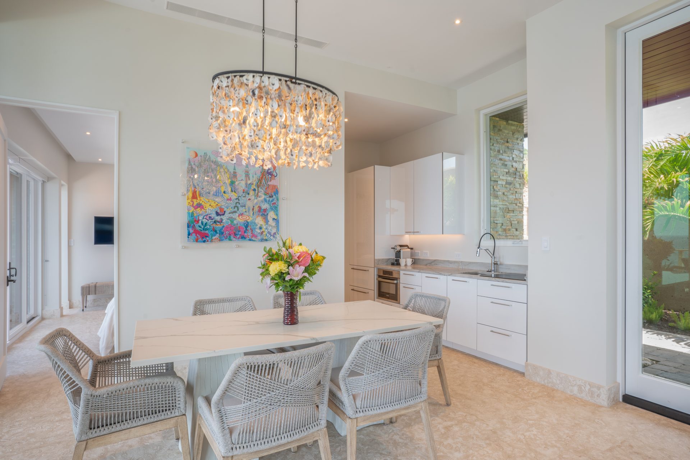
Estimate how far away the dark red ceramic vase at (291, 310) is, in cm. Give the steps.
Endpoints: (290, 291), (290, 325)
Real size ≈ 19.8 cm
Size in pixels = 325 - 291 = 34 px
Focal length ≈ 380 px
Distance from the camera = focal length × real size / size in pixels = 380 × 19.8 / 34 = 221.3 cm
